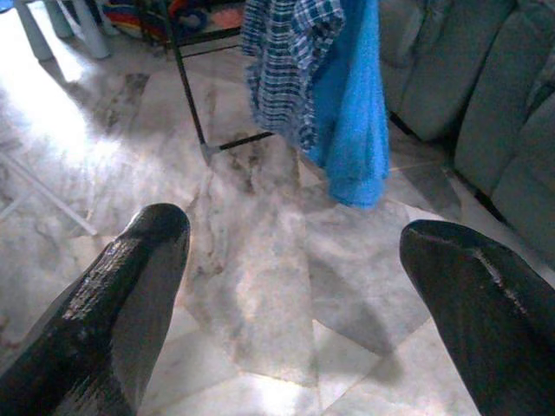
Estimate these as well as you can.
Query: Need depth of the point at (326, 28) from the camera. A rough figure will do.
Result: Around 46 centimeters
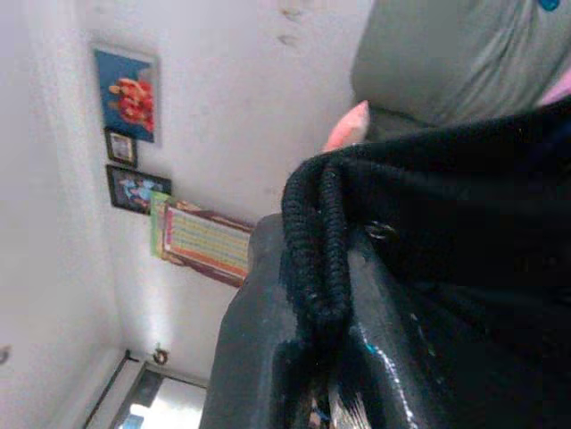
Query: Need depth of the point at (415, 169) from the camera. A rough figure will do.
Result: Around 8 centimeters
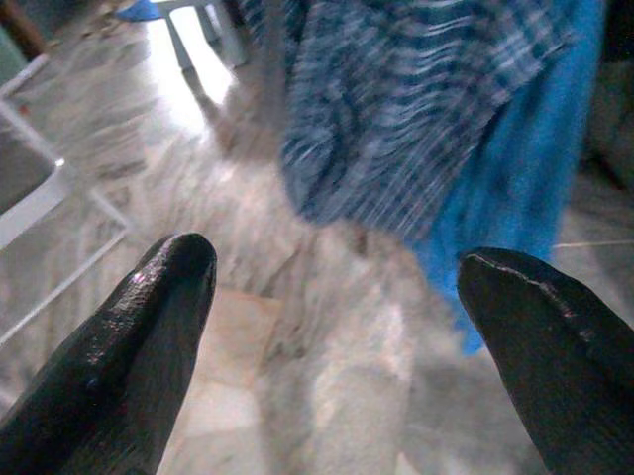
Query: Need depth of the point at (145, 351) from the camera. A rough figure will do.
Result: Around 6 centimeters
